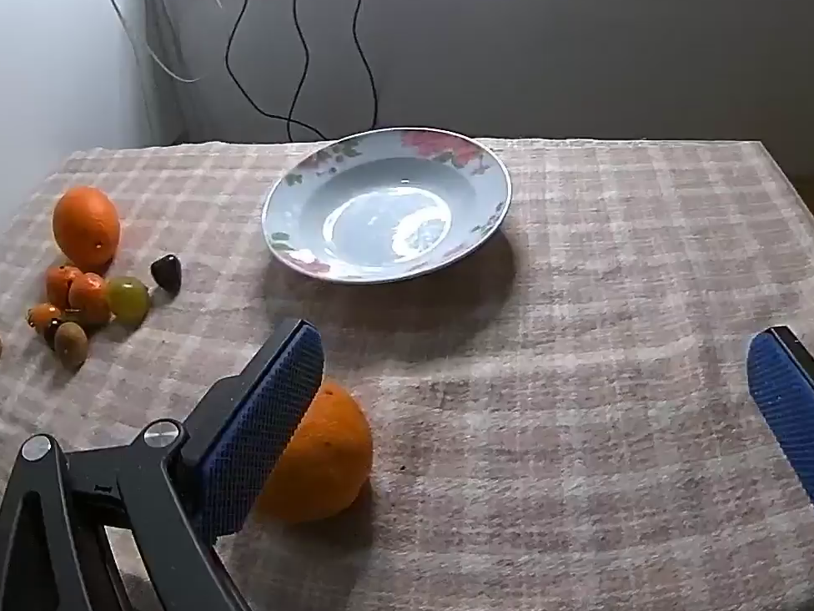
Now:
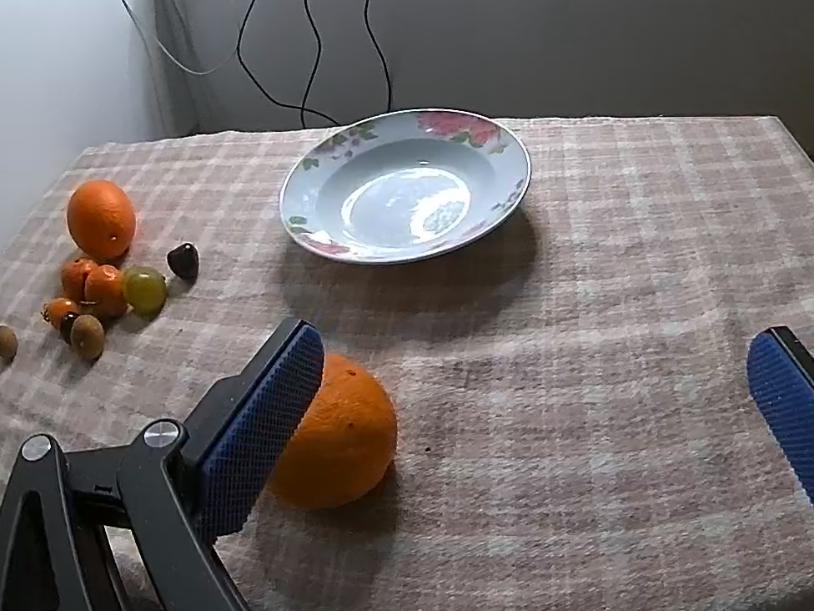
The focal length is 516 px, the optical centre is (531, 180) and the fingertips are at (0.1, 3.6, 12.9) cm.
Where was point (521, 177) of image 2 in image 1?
[502, 199]
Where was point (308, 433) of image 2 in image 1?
[294, 445]
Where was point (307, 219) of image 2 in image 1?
[289, 235]
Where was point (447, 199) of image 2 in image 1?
[428, 219]
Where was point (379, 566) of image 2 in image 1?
[354, 580]
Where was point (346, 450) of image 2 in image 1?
[324, 467]
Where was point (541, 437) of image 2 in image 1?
[515, 459]
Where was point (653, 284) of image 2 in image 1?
[630, 309]
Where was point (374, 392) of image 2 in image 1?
[350, 412]
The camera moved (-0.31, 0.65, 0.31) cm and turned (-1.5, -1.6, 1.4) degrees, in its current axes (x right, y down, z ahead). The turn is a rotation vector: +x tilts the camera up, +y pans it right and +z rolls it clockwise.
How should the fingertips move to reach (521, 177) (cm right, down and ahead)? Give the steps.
Same point in image 1: (502, 199)
Lens distortion: small
Without the rotation = (502, 199) rotated by (1.5, 1.6, -1.4) degrees = (517, 186)
Shift in y = 186 - 177 = 9 px, too small to triangulate
Depth by eye ~ 34.7 cm
Right of the camera = (x - centre x) * depth / focal length = (521 - 531) * 34.7 / 516 = -0.7 cm
Down from the camera = (y - centre y) * depth / focal length = (177 - 180) * 34.7 / 516 = -0.2 cm
From the fingertips = (right, down, depth) - fingertips = (-0.7, -0.2, 34.7) - (0.1, 3.6, 12.9) = (-0.8, -3.8, 21.8) cm
Between the fingers? no
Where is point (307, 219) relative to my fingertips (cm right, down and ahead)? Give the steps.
Same point in image 1: (289, 235)
Lens distortion: too large to triangulate
Depth by eye ~ 33.0 cm
Right of the camera ~ -15.4 cm
Down from the camera ~ 2.7 cm
From the fingertips = (right, down, depth) - fingertips = (-15.4, 2.7, 33.0) - (0.1, 3.6, 12.9) = (-15.5, -0.9, 20.1) cm
Between the fingers? no
